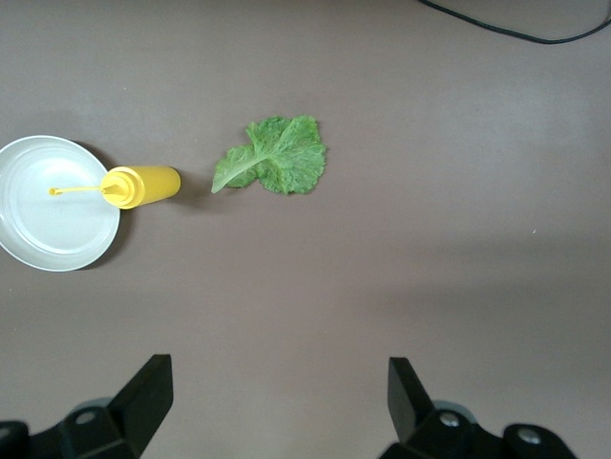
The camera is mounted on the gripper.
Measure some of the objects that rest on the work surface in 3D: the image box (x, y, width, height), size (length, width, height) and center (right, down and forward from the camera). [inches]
green lettuce leaf: [212, 116, 115, 78], [6.1, 4.2, 1.5], [-2.0, -4.2, 20.8] in

